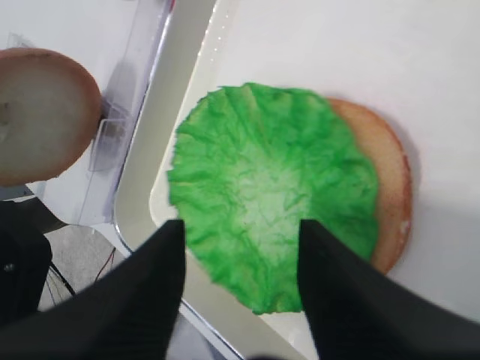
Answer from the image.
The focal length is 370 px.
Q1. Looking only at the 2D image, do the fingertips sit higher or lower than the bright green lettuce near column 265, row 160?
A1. In the 2D image, the fingertips appear lower than the bright green lettuce near column 265, row 160.

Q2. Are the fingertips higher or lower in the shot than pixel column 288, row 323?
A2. In the shot, the fingertips appear higher than pixel column 288, row 323.

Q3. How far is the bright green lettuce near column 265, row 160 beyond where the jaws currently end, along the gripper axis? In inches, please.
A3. The bright green lettuce near column 265, row 160: 2.9 in.

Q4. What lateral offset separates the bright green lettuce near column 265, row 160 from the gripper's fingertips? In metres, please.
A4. It comes to 0.013 m to the right.

